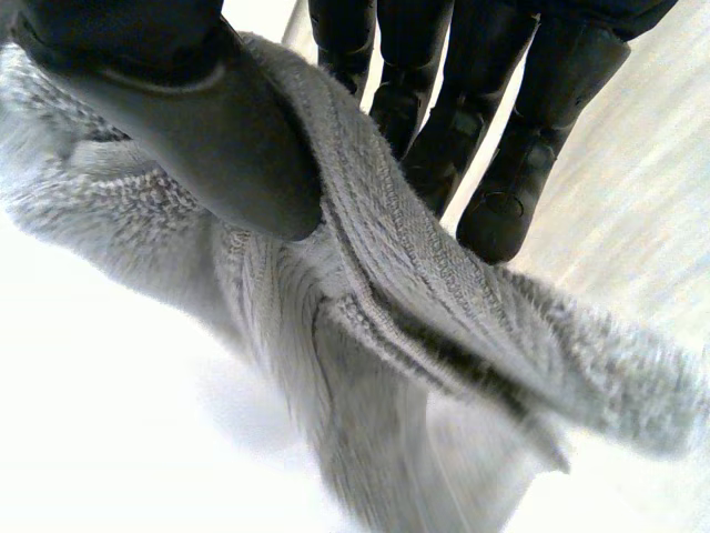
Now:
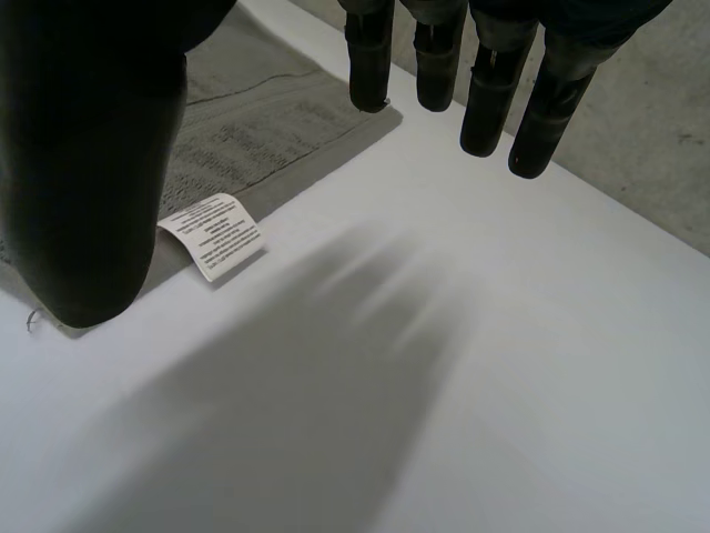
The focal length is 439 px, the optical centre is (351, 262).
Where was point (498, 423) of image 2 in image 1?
out of view
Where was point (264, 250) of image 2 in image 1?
out of view
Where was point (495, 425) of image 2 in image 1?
out of view
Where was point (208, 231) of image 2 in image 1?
out of view
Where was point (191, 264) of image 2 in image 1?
out of view
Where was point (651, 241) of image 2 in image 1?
out of view
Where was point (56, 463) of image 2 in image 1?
out of view
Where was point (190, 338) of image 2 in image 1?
out of view
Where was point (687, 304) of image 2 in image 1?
out of view
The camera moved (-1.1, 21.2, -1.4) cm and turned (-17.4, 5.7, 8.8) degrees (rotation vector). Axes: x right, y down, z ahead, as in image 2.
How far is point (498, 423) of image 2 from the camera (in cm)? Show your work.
In image 1: out of view, so can't triangulate
Depth by eye: about 20.4 cm
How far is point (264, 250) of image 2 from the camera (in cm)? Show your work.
In image 1: out of view, so can't triangulate
Depth by eye: about 23.0 cm
